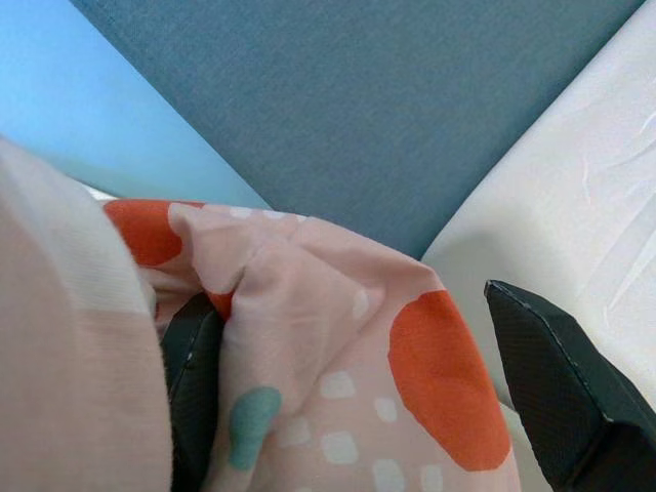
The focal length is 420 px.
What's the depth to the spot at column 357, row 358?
106 millimetres
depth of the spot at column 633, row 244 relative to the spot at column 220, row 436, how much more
234 millimetres
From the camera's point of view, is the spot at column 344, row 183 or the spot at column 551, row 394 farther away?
the spot at column 344, row 183
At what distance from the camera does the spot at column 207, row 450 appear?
76 millimetres
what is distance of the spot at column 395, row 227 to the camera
412 millimetres
